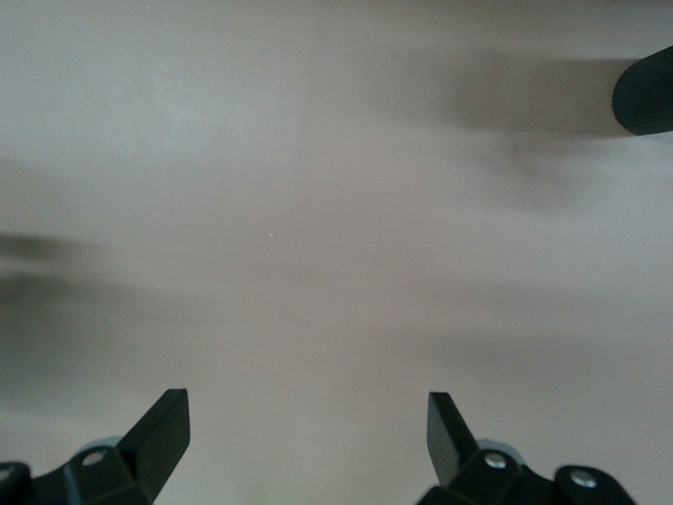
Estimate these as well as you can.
Estimate depth: pixel (x=56, y=237). Answer in centimetres. Leave out the unit.
58.5

Please report the distance between the lens and pixel (x=298, y=342). Answer in centimetres. Leave out the unit.
60.0

Work out how far pixel (x=575, y=159) is from the camera's viewpoint. Answer in centimetres. Leave out the unit.
53.9

Depth of pixel (x=379, y=466) from the viewer? Answer in centimetres. Leave out the unit.
63.3

How much distance separates the camera from pixel (x=51, y=210)? Answer in centimetres. Leave out the unit.
57.8

Could you estimate how far pixel (x=179, y=321) is from the camera? Answer in centimetres. Leave out the unit.
60.1

